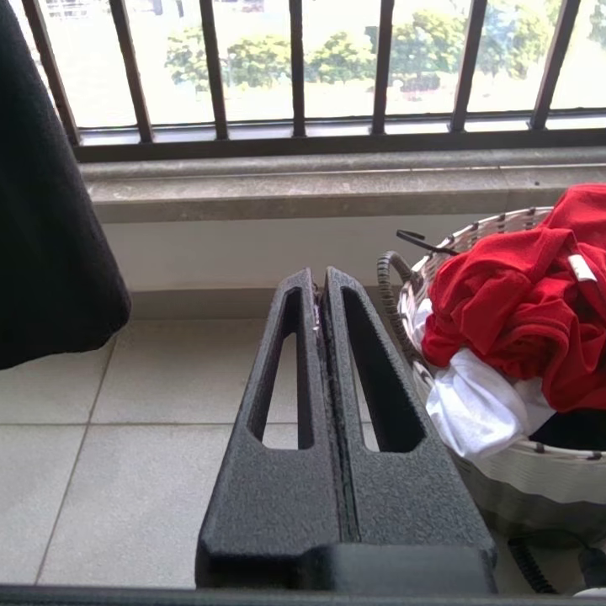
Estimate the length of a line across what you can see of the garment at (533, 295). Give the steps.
Physical size ≈ 16.5 cm
Edges: (519, 231), (559, 411)
Apparent size = √((559 − 519)² + (411 − 231)²) = 184 px
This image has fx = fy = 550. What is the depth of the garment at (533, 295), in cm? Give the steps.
Distance from the camera = focal length × physical size / apparent size = 550 × 16.5 / 184 = 49.3 cm
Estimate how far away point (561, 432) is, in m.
0.514
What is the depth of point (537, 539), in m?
0.666
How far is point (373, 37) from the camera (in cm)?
82.4
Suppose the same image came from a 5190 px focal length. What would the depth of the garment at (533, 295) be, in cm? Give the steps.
Distance from the camera = focal length × physical size / apparent size = 5190 × 16.5 / 184 = 465.4 cm
